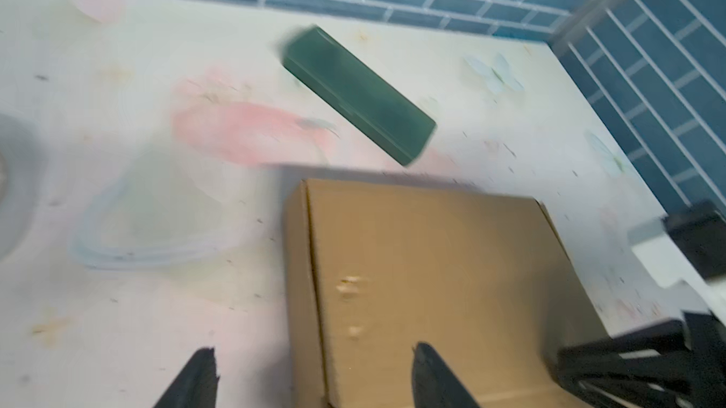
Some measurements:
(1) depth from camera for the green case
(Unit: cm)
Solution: 43.7
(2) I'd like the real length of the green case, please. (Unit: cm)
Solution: 19.6
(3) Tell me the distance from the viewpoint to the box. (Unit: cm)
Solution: 30.0
